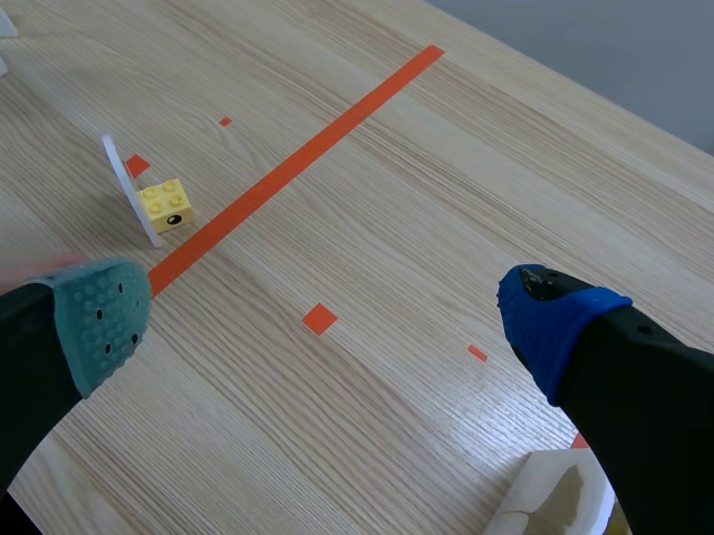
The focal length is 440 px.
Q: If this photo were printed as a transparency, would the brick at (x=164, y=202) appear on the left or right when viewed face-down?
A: right
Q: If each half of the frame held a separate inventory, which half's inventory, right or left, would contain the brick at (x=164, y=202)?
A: left
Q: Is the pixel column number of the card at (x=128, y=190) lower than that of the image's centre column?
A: yes
